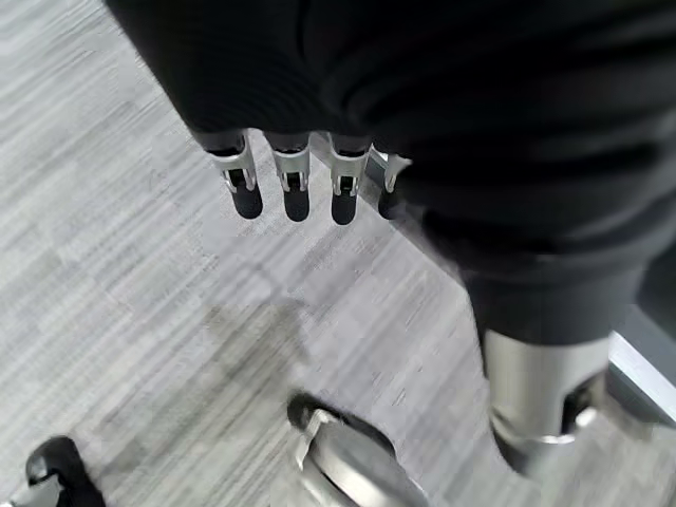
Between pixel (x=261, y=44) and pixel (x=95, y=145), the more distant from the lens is pixel (x=95, y=145).
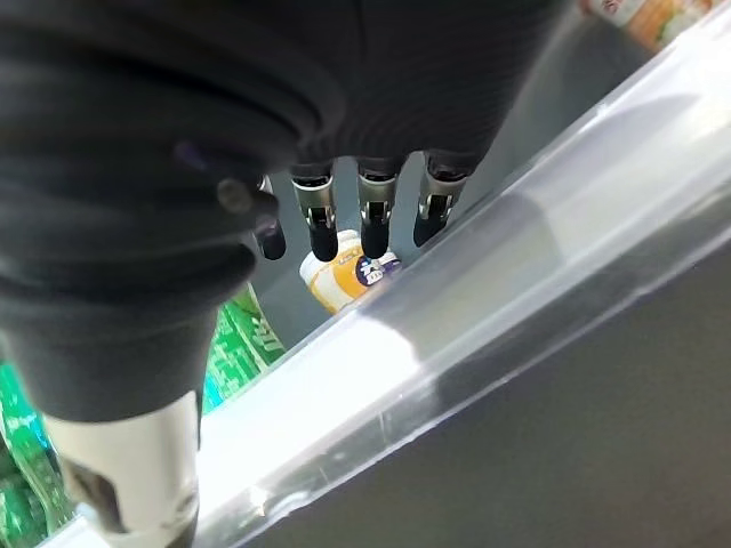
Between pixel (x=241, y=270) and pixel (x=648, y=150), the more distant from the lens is pixel (x=648, y=150).
